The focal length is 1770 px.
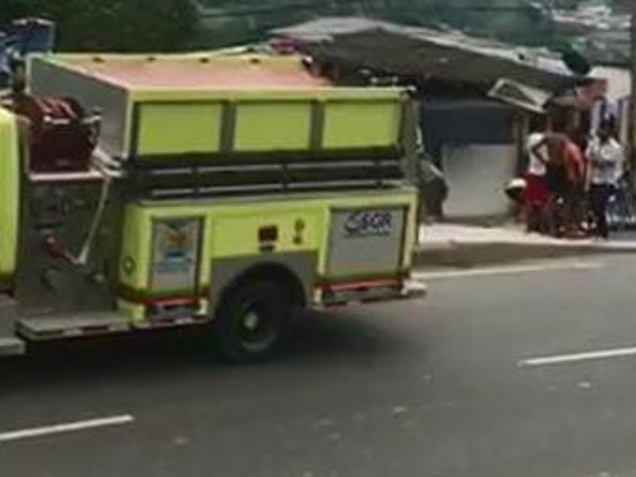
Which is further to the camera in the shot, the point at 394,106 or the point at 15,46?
the point at 15,46

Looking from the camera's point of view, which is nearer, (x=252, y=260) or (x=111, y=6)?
(x=252, y=260)

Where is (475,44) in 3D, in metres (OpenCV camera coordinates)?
(3.51, -4.35, 40.03)

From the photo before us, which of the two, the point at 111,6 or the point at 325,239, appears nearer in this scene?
the point at 325,239

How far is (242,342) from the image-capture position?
1310 cm

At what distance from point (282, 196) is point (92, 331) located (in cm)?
176

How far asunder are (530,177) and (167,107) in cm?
1099

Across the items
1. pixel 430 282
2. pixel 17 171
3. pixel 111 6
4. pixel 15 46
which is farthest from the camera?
pixel 111 6

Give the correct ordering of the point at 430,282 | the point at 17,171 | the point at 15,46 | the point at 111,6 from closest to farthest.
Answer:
the point at 17,171 < the point at 430,282 < the point at 15,46 < the point at 111,6

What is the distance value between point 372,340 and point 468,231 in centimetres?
732

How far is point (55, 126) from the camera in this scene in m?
12.0

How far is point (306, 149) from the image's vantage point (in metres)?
13.1

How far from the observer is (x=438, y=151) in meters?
32.3

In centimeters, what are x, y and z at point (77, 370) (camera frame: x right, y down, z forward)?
(-171, 94, 1256)

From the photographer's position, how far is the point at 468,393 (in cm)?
1288

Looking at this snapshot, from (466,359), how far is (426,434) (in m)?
2.36

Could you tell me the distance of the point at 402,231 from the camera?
13.7 meters

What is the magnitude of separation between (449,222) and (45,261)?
1372 centimetres

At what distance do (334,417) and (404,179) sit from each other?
2492 millimetres

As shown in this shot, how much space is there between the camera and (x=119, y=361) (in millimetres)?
12947

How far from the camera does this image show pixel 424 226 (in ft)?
69.5

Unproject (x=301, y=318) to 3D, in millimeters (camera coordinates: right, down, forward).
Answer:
(-138, 651, 14505)

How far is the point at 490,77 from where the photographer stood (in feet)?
109
